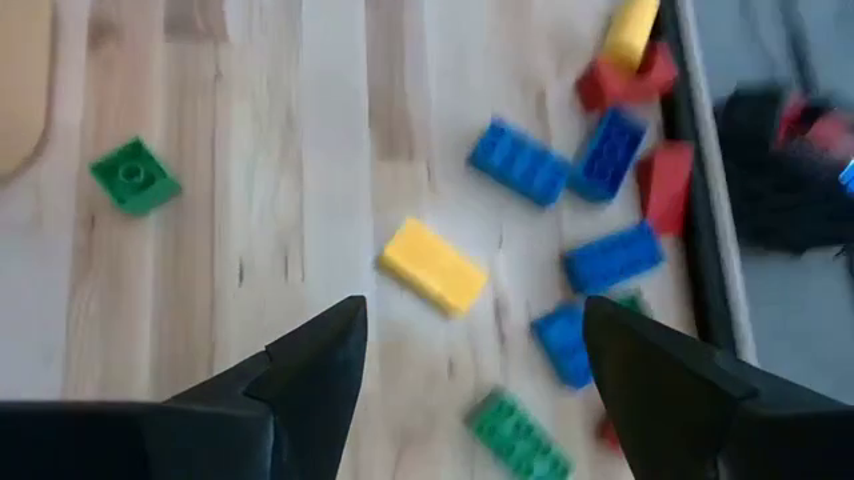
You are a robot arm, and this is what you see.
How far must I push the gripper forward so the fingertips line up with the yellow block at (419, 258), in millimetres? 140 mm
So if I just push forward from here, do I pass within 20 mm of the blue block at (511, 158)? no
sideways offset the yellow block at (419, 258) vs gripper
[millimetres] left by 19 mm
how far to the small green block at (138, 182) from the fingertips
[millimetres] 226 mm
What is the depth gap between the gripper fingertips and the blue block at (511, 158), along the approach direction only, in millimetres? 191 mm
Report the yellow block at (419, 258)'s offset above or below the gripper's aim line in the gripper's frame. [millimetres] down by 43 mm
